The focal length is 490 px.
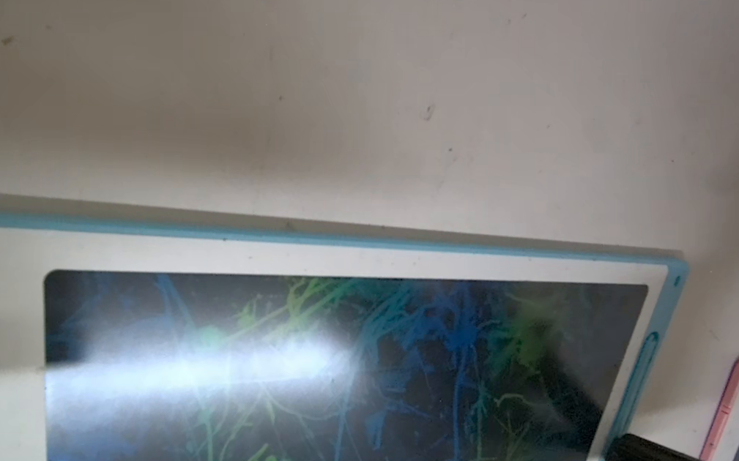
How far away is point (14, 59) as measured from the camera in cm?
10.4

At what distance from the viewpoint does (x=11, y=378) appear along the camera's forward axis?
114 millimetres

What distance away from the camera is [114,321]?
0.406 ft

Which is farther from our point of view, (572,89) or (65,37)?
(572,89)

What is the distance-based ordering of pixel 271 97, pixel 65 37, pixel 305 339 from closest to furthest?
pixel 65 37
pixel 271 97
pixel 305 339

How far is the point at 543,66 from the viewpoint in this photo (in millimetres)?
175

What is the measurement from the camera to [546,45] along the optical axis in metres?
0.174

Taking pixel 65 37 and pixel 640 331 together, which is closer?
pixel 65 37

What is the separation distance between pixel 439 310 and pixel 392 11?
0.302ft

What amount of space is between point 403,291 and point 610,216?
0.099 m

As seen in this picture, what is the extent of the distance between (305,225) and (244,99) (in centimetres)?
3.7

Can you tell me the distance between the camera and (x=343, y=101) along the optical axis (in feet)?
0.471

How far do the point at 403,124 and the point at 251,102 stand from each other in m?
0.048

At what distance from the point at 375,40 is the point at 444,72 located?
0.025 metres

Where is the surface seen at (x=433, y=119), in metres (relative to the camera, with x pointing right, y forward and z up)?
(0.019, 0.160, 0.031)

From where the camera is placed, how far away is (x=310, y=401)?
0.526ft

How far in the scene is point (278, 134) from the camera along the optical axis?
5.37 inches

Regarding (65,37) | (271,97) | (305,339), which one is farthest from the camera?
(305,339)

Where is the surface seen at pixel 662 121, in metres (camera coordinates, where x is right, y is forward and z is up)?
(0.114, 0.211, 0.039)

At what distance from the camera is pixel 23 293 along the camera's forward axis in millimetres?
112

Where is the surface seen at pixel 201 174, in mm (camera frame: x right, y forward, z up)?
(-45, 128, 13)

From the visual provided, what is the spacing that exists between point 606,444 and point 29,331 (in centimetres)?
26.3

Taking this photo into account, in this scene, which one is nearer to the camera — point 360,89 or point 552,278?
point 360,89
